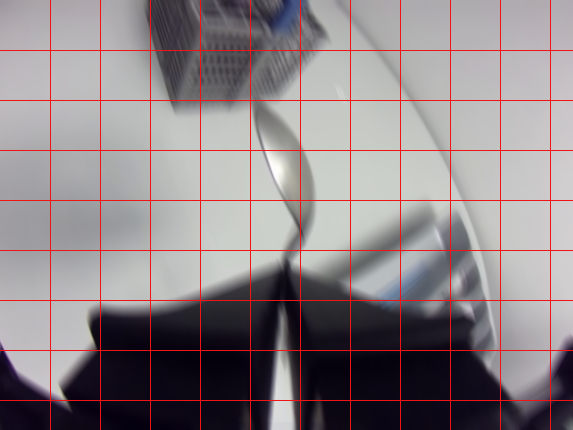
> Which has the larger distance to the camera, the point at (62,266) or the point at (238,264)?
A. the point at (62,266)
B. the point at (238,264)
B
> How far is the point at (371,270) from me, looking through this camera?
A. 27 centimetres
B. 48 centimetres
A
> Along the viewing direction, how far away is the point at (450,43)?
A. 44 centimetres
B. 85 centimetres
A
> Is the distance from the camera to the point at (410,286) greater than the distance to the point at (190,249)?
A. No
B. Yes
B
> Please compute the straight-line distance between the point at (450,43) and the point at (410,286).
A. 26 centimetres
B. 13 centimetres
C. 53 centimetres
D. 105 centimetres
C
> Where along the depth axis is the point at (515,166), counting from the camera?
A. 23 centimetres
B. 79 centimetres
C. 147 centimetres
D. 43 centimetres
D
